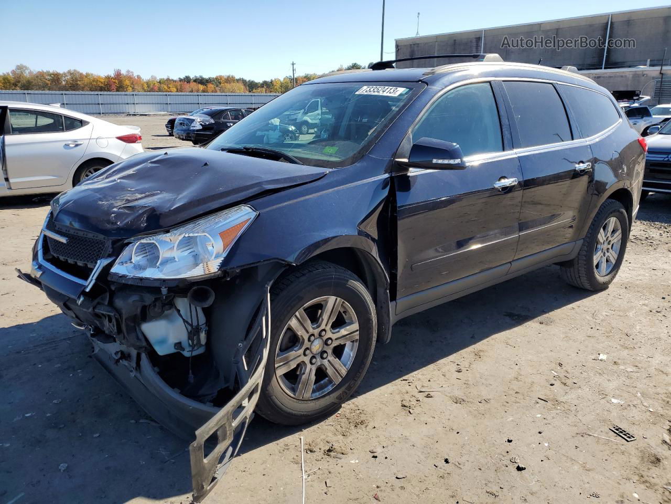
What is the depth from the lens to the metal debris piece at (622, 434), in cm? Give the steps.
Edges: (611, 426), (633, 441)
Physical span parallel to the image plane ~ 14.9 cm
Span in pixels = sqrt((633 - 611)**2 + (441 - 426)**2) = 27 px
Focal length ~ 530 px
Depth = focal length * physical span / span in pixels = 530 * 14.9 / 27 = 292.5 cm
